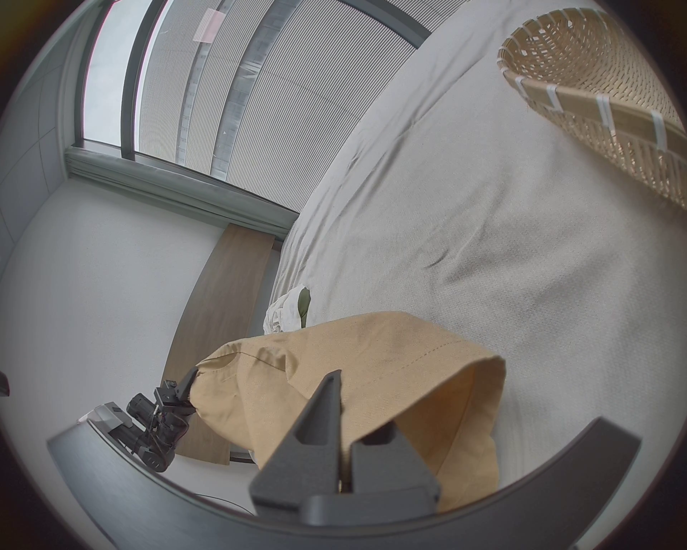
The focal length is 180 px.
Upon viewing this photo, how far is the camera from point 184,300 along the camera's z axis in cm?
90.3

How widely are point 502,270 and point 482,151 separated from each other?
14.7 cm

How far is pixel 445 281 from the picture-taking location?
0.17 m

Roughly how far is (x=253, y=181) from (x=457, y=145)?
4.411ft

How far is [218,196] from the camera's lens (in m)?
1.07

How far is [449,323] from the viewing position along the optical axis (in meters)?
0.16

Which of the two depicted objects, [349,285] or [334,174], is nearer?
[349,285]

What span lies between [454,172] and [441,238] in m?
0.09

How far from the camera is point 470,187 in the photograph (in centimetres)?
16.8

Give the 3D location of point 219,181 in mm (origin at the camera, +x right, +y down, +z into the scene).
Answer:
(-918, -697, 1128)

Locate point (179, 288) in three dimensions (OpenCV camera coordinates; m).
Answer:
(-1.014, 0.075, 0.916)

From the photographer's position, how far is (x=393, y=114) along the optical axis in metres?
0.42

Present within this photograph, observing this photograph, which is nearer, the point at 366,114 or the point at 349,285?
the point at 349,285

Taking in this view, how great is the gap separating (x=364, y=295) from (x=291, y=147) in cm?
113.5

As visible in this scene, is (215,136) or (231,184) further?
(231,184)

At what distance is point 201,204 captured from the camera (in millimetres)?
1092

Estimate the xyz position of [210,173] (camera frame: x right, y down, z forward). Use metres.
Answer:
(-0.975, -0.748, 1.077)

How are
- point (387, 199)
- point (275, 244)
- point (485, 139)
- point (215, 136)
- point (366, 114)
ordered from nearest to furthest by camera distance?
point (485, 139) < point (387, 199) < point (366, 114) < point (215, 136) < point (275, 244)

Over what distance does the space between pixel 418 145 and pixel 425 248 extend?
0.699ft

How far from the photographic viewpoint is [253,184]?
1.18 meters

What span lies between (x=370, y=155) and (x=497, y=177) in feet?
1.33

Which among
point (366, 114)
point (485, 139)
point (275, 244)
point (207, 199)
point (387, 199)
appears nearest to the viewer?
point (485, 139)

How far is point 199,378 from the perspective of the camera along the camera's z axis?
8.91 inches
